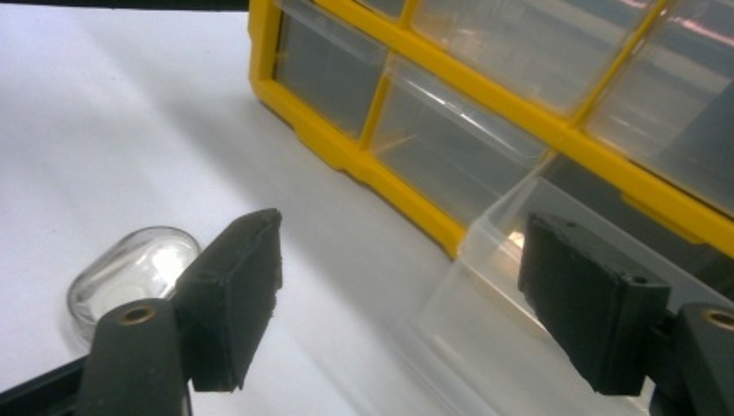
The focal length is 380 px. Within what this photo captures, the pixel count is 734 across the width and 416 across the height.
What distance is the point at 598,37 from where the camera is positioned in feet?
0.589

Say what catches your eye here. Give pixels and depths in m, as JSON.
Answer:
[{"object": "case", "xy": [130, 267], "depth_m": 0.179}]

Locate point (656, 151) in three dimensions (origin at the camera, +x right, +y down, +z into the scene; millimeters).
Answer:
(139, -27, 178)

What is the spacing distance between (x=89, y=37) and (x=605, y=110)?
429 mm

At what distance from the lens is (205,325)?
0.064 metres

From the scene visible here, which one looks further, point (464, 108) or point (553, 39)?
point (464, 108)

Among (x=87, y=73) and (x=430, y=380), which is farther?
(x=87, y=73)

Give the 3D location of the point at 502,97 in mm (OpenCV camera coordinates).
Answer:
(77, -62, 210)

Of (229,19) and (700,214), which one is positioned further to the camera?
(229,19)

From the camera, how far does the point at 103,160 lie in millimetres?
247

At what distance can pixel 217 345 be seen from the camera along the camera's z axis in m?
0.065

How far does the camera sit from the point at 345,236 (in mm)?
261

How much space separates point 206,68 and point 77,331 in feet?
0.933

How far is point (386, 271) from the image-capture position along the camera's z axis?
0.249 metres

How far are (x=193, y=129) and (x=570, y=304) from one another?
11.64 inches

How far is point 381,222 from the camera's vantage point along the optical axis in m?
0.281

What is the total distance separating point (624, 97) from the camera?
0.589 ft

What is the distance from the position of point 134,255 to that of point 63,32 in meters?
0.295
